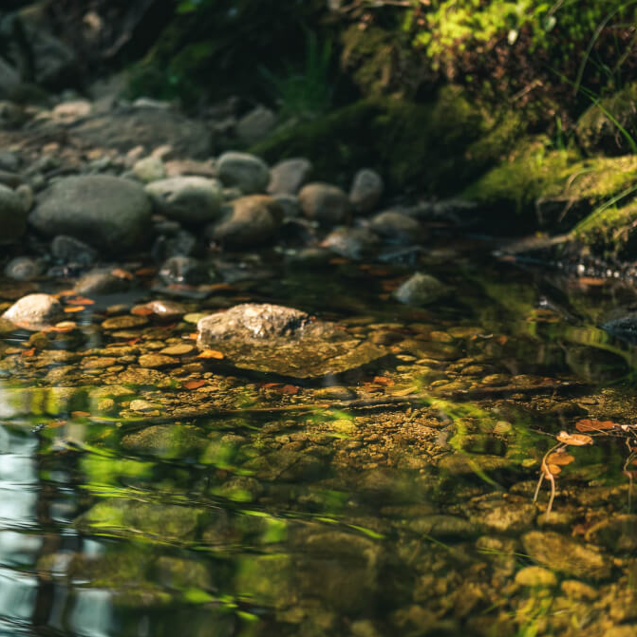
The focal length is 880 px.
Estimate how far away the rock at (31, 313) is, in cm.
401.2
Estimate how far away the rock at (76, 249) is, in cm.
514.8
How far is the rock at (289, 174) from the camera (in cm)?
643.0
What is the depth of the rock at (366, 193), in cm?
628.9
